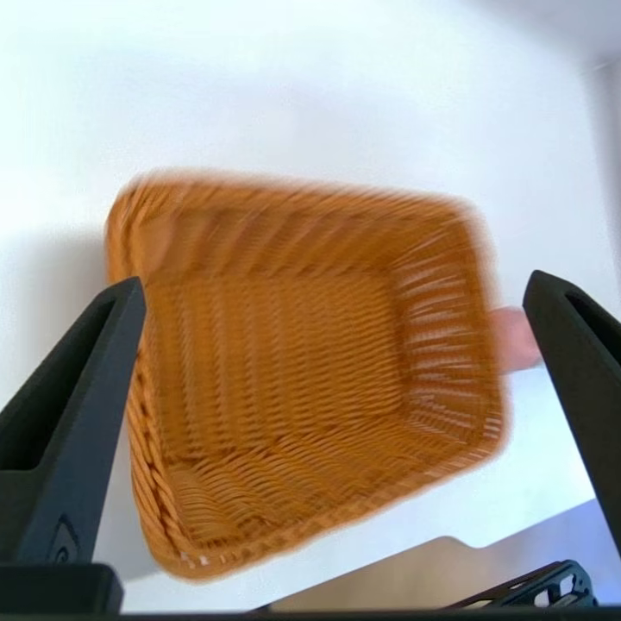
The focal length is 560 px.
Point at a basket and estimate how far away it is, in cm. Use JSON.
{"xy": [302, 362], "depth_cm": 42.1}
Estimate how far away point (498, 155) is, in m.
0.668
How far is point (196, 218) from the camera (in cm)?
31.3
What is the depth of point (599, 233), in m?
0.803
